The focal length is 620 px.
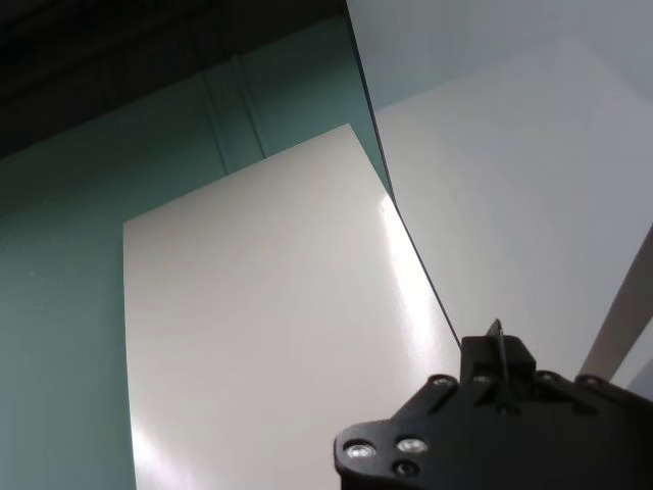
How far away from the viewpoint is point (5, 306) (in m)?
2.093

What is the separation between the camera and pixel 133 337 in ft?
5.685

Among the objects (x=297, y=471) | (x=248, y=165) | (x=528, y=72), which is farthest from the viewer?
(x=248, y=165)

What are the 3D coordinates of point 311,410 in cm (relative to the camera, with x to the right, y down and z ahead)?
(-5.5, 36.0, 141.8)

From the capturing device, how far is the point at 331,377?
4.778ft

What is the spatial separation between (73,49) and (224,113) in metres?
0.731

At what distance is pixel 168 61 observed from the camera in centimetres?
238.8

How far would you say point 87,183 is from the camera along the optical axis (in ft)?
7.327

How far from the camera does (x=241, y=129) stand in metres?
2.175

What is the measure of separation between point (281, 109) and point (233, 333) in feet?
2.959

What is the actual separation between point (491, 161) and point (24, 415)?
1.734m

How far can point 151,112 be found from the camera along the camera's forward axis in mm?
2306

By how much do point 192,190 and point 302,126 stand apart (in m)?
0.436

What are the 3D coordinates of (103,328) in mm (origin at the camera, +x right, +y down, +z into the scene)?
(-724, 233, 1938)

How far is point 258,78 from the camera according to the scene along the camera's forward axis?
7.411 feet

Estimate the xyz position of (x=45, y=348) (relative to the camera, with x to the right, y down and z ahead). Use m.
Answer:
(-0.918, 0.300, 1.969)

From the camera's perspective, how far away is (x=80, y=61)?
8.068 feet

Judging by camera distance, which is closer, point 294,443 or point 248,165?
point 294,443

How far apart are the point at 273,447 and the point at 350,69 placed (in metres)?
1.349

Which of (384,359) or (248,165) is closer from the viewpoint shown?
(384,359)

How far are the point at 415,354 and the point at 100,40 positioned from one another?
72.03 inches

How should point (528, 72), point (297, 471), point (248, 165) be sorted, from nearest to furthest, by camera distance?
point (528, 72), point (297, 471), point (248, 165)

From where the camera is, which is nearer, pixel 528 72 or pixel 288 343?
pixel 528 72
